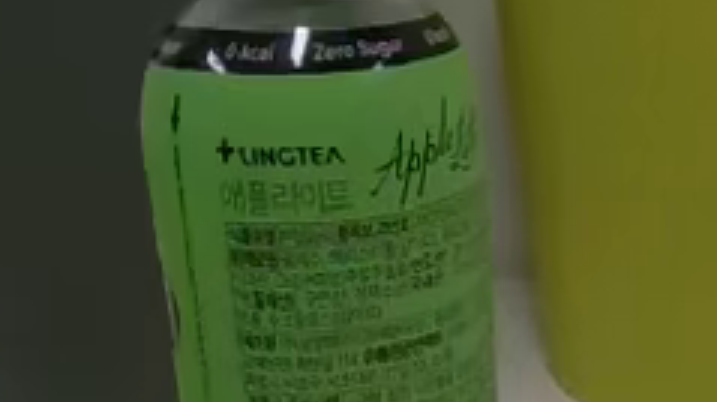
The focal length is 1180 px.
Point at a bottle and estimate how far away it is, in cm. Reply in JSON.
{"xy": [316, 172], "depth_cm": 19.5}
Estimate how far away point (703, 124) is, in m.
0.360
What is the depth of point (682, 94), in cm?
35.8
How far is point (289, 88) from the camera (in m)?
0.193
